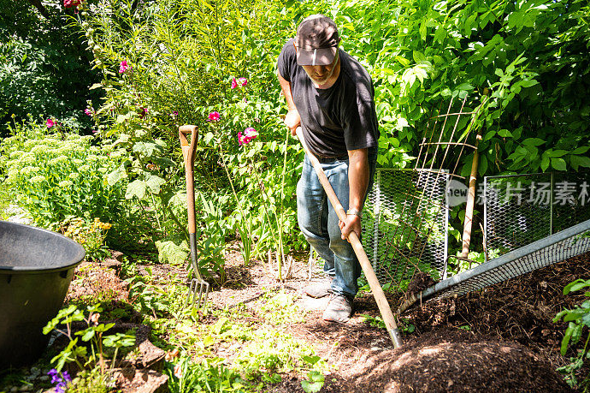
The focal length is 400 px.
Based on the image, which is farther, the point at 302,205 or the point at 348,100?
the point at 302,205

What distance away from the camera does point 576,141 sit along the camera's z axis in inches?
92.8

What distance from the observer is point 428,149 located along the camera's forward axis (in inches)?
106

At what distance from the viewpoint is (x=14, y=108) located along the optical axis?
23.3ft

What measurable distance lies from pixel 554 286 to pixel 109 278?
2600 mm

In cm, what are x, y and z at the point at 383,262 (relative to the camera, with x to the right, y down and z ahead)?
(66, 49, 298)

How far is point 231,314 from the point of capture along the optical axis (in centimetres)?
264

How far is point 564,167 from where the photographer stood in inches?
90.1

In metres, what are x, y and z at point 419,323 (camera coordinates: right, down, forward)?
(0.73, 0.75, 2.37)

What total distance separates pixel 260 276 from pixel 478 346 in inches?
77.1

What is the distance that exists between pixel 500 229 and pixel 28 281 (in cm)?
285

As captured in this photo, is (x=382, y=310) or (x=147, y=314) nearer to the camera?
(x=382, y=310)

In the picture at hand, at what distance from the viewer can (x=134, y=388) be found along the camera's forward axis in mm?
1590

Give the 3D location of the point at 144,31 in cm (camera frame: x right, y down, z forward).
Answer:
(-151, -166, 400)

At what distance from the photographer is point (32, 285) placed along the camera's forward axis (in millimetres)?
1636

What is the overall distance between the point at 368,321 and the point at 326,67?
1.60m

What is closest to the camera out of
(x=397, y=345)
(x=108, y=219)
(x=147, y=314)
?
(x=397, y=345)

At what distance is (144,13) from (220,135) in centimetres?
217

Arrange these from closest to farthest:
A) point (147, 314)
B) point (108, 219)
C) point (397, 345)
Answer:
point (397, 345) < point (147, 314) < point (108, 219)

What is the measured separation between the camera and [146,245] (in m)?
3.68

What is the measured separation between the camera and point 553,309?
81.2 inches

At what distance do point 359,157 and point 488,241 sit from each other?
4.37 ft

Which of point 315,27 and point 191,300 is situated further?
point 191,300
